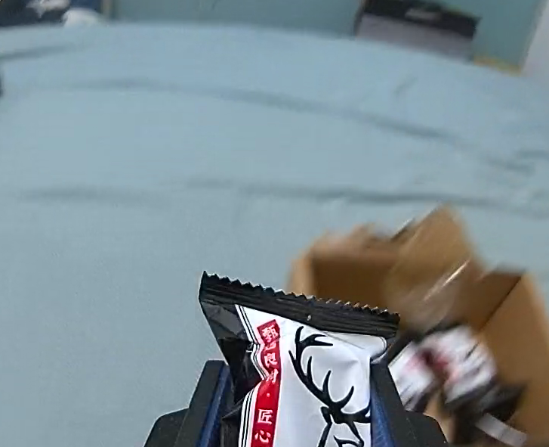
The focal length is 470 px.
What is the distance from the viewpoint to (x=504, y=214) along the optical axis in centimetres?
48.4

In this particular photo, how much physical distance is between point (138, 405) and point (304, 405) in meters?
0.210

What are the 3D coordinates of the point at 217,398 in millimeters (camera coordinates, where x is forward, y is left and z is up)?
(99, 13, -39)

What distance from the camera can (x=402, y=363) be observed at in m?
0.289

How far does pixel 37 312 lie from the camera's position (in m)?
0.323

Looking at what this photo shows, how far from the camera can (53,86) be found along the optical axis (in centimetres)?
58.5

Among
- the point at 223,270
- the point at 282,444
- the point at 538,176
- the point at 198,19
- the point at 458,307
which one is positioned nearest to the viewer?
the point at 282,444

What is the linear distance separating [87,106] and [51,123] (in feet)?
0.182

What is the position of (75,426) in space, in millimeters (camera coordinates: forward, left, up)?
(262, 131, -129)

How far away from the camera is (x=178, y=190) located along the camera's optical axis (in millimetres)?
443

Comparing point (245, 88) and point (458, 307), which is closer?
point (458, 307)

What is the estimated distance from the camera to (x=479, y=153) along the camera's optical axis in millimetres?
576

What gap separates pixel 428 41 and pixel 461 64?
0.795 m

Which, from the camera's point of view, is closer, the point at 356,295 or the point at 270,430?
the point at 270,430

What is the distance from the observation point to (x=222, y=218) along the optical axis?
0.423 m

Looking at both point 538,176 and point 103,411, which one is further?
point 538,176

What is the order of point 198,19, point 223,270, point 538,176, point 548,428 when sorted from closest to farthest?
point 548,428 → point 223,270 → point 538,176 → point 198,19

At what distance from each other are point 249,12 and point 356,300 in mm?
1523

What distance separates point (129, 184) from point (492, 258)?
36.6 cm

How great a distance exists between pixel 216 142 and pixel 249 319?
1.327 feet

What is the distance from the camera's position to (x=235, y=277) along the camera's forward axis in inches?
14.67

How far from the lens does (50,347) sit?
0.992ft

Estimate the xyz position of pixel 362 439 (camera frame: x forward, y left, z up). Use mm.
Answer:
(108, -22, -54)
